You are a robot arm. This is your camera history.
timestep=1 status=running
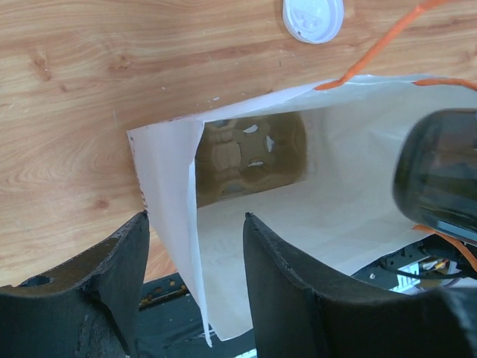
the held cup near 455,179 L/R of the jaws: right
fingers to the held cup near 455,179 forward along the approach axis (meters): 0.013
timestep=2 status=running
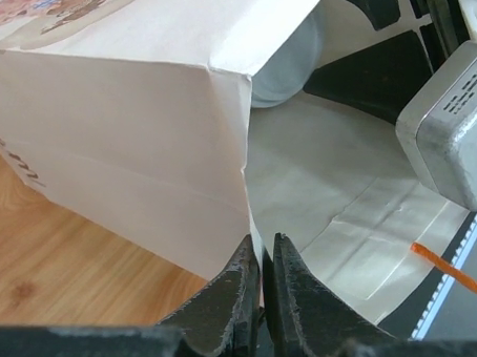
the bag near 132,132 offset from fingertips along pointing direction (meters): 0.027
